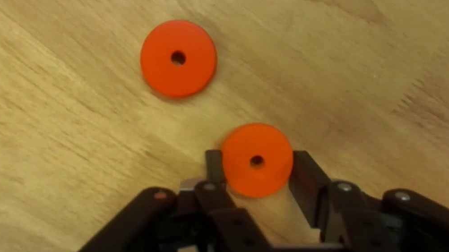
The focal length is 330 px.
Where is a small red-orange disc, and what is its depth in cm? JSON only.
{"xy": [178, 49], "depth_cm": 15.5}
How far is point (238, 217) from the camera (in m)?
0.100
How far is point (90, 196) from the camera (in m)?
0.172
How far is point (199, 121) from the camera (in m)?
0.170
